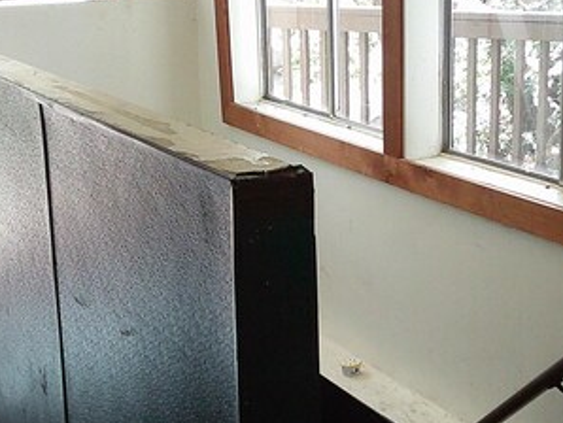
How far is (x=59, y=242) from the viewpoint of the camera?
77.1 inches

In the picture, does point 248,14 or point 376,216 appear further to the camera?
point 248,14

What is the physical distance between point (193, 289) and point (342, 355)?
8.69 ft

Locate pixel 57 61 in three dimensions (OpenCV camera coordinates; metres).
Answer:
(-0.90, -0.61, 4.73)

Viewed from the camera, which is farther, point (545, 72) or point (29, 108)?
point (545, 72)

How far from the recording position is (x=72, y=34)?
15.5 feet

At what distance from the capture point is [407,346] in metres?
3.67

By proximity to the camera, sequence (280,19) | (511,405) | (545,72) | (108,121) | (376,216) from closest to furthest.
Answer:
(108,121) < (511,405) < (545,72) < (376,216) < (280,19)

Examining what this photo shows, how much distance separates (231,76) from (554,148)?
77.6 inches

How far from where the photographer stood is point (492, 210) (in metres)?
3.09

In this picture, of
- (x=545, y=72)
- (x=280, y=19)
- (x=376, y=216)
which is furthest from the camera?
(x=280, y=19)

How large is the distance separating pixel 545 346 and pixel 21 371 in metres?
1.36

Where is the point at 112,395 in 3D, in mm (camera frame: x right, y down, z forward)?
(-262, 288, 1808)

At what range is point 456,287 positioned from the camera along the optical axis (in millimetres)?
3348

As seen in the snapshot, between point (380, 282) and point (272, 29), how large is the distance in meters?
1.34

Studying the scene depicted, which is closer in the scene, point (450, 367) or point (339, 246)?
point (450, 367)

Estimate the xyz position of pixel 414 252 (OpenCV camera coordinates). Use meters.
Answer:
(0.42, 0.13, 3.56)

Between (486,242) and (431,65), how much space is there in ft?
2.13

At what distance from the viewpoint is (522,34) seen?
3138 mm

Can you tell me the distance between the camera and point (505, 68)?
324cm

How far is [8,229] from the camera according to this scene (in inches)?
90.2

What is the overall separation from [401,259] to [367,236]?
22cm

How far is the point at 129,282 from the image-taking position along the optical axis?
165 centimetres
